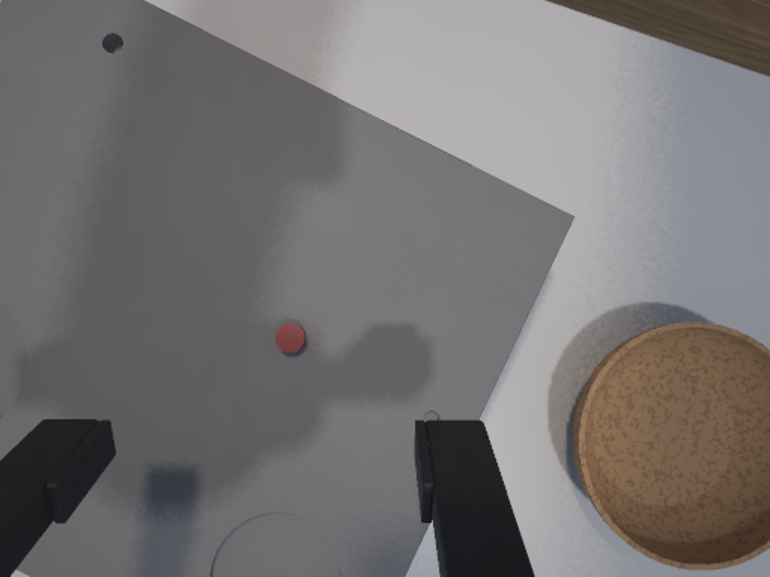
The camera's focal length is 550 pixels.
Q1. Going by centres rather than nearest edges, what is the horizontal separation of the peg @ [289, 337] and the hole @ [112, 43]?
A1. 0.12 m

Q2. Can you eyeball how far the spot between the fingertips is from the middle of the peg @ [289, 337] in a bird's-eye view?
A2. 0.02 m

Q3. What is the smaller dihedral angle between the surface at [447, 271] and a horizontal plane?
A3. 0°

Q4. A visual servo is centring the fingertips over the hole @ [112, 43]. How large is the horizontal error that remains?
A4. 0.14 m

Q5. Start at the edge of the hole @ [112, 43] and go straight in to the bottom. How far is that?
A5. 0.01 m

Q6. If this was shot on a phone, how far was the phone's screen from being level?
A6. 5°

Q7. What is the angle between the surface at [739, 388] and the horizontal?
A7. 46°

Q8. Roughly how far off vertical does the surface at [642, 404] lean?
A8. 90°

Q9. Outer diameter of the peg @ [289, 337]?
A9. 0.01 m

